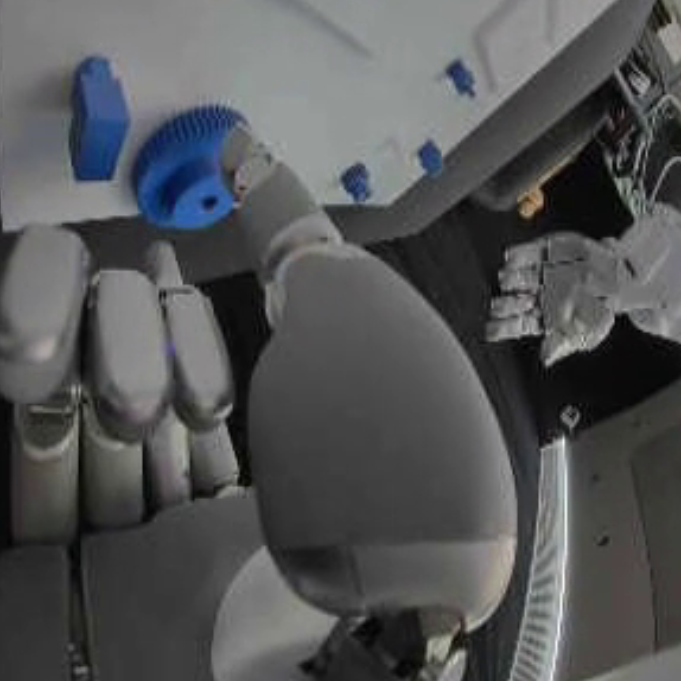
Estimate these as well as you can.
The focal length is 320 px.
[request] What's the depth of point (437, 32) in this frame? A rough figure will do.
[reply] 14 cm.
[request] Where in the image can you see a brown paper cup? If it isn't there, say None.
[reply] None
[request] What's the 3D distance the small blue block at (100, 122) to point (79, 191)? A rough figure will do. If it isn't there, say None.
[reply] 6 cm.
